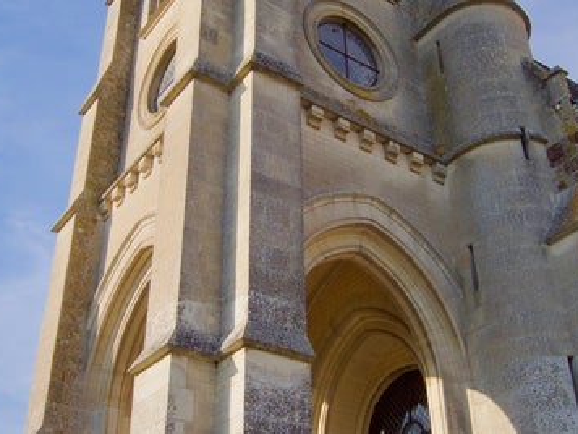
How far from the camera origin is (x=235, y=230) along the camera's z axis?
28.1 ft

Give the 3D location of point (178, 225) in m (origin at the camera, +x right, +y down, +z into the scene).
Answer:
(-1.07, 0.09, 8.55)

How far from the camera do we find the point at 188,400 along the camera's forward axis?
752 cm

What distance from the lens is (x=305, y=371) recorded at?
25.5ft

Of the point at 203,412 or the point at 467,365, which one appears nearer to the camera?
the point at 203,412

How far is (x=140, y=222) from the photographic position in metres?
11.3

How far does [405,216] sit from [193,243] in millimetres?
3205

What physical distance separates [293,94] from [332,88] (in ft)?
4.94

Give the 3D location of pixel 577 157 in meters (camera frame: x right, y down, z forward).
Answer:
(3.53, -0.72, 10.86)

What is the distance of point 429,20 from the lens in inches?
513

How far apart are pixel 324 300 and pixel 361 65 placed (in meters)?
3.51

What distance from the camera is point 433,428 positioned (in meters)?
10.0

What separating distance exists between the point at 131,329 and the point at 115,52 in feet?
17.4

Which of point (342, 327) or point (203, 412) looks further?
point (342, 327)

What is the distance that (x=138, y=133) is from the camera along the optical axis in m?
13.0

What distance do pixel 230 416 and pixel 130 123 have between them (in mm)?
7199

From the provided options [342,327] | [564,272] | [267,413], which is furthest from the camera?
[342,327]

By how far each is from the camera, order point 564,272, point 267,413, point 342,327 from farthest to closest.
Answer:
1. point 342,327
2. point 564,272
3. point 267,413

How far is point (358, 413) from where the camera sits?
1326 cm

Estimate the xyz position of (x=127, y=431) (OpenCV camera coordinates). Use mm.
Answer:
(-2040, 2702, 11114)

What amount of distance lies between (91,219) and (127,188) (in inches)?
38.8

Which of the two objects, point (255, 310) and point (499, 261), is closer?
point (255, 310)

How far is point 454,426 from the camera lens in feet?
31.9
